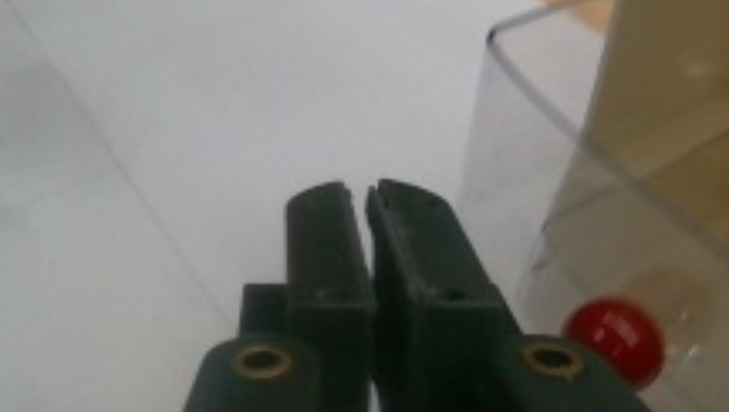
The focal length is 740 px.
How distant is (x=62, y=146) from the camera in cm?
36.4

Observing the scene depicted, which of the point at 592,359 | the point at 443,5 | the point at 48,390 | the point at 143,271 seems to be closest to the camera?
the point at 592,359

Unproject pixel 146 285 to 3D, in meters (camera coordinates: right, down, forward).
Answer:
(-0.093, 0.034, 0.306)

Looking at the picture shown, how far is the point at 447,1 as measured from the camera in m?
0.484

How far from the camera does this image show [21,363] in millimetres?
275

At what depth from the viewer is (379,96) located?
409mm

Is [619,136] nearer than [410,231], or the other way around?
[410,231]

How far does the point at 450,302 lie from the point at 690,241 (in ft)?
0.200

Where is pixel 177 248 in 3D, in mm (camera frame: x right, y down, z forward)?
(-84, 19, 321)

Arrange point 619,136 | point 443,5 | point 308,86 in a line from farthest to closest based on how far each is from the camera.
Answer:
1. point 443,5
2. point 308,86
3. point 619,136

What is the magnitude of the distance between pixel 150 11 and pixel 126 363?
26.0cm

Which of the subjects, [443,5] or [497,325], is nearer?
[497,325]

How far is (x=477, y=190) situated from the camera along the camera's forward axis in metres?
0.175

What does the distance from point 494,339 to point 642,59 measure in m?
0.144

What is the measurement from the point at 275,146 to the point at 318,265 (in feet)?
0.964

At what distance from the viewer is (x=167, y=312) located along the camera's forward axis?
11.68 inches

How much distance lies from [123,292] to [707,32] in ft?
0.761

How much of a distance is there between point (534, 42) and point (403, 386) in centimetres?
11.0

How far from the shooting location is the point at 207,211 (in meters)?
0.339

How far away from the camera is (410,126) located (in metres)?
0.393

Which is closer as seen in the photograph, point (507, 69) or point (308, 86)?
point (507, 69)

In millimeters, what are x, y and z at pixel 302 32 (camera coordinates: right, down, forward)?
(-39, -107, 450)

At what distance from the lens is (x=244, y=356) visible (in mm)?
72
